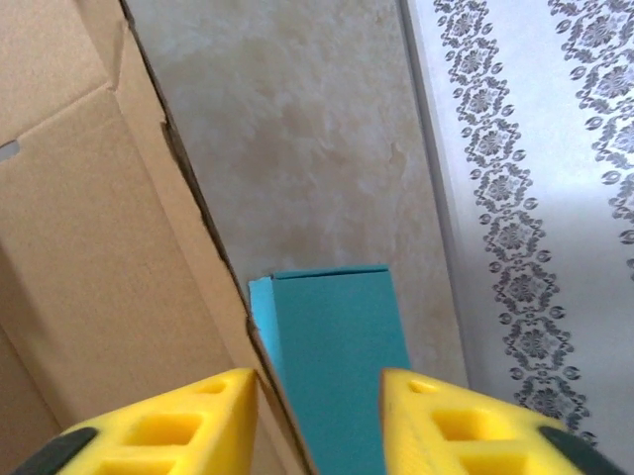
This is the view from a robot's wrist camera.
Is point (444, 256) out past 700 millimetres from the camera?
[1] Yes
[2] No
2
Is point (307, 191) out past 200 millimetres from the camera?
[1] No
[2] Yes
2
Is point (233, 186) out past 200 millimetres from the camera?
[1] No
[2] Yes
2
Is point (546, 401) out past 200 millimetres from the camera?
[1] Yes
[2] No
1
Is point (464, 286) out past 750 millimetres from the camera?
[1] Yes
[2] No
2
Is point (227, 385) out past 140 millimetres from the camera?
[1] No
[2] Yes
1
